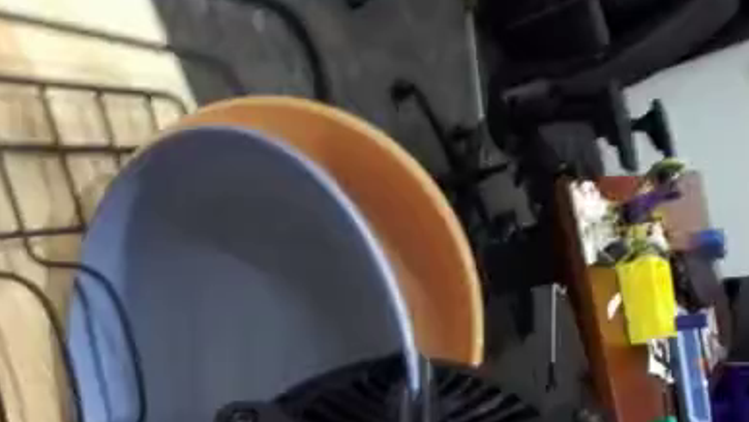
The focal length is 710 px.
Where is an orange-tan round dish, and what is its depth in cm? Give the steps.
Position in the image: (395, 196)
Edges: (249, 97), (483, 317)
Size in the image = sqrt((483 - 249)^2 + (317 - 97)^2) = 321 px
Actual size ≈ 12.4 cm
Depth = focal length * actual size / size in the image = 710 * 12.4 / 321 = 27.4 cm
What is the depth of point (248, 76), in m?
1.713
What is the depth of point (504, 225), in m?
2.727
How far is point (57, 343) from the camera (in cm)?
29.7
